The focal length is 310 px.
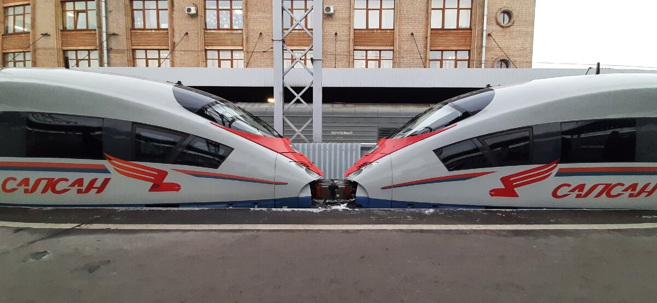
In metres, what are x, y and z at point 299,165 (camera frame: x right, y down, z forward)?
(-0.42, 0.21, 4.55)

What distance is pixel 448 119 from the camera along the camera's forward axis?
450cm

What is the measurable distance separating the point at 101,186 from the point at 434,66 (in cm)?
2088

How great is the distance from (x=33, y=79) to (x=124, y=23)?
844 inches

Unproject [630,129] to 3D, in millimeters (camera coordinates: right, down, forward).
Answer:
(3935, -292, 4051)

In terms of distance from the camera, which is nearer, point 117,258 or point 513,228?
point 117,258

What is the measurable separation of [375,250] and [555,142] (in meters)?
3.02

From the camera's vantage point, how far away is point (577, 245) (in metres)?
2.92

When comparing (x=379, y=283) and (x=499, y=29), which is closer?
(x=379, y=283)

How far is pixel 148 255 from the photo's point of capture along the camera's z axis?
8.79 feet

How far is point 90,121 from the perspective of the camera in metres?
4.10

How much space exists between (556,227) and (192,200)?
441cm

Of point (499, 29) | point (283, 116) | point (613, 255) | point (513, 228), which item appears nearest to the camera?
point (613, 255)

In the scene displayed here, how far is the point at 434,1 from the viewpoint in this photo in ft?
67.5

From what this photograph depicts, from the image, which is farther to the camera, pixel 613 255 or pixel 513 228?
pixel 513 228

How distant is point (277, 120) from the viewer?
8383mm

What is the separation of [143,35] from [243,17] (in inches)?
283

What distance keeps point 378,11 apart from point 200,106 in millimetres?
19148

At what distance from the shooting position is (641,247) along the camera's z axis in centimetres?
290

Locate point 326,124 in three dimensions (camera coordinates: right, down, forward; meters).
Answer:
(-0.09, -1.00, 11.42)

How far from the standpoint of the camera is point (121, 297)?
205 centimetres

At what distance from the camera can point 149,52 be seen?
21906mm

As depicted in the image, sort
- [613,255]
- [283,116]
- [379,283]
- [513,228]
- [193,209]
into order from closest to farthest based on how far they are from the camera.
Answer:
1. [379,283]
2. [613,255]
3. [513,228]
4. [193,209]
5. [283,116]
